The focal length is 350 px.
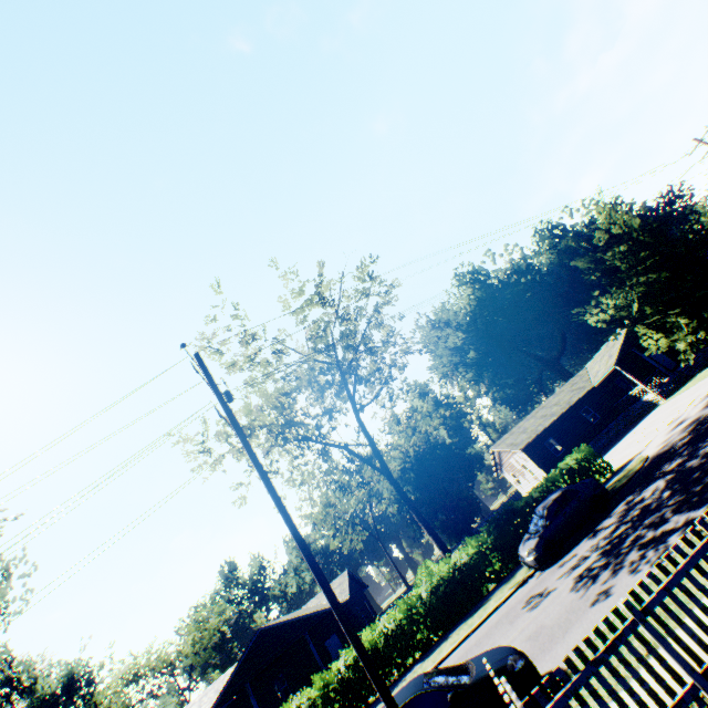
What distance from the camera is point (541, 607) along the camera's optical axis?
11375 mm

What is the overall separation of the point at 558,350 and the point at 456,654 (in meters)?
60.6

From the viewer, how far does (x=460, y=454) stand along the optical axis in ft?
195

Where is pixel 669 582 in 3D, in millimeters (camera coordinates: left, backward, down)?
(-4503, -5047, 3257)

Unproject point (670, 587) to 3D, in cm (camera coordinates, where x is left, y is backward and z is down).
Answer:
(-449, -502, 332)

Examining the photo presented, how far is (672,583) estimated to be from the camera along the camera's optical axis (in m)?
5.04

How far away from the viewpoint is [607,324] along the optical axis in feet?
32.6

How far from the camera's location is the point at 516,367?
63.7 meters

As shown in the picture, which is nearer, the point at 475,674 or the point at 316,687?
the point at 475,674

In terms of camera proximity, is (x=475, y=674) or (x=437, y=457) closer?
(x=475, y=674)

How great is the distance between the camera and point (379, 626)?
1817cm

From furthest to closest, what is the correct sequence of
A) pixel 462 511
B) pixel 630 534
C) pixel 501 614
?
pixel 462 511 > pixel 501 614 > pixel 630 534

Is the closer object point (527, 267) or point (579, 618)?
point (579, 618)

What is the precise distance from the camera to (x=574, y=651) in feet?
16.1

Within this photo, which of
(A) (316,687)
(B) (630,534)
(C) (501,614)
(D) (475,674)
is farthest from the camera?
(A) (316,687)

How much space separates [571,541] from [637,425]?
19.9m

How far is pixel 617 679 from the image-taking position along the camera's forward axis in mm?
4691

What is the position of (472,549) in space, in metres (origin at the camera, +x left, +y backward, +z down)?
(-6.54, -19.45, 10.73)

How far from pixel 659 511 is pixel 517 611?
601 cm

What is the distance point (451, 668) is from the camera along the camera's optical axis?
803cm

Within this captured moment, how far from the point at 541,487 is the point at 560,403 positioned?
64.8ft

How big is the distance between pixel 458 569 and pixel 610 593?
11.2 meters

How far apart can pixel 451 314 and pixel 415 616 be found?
58104 mm
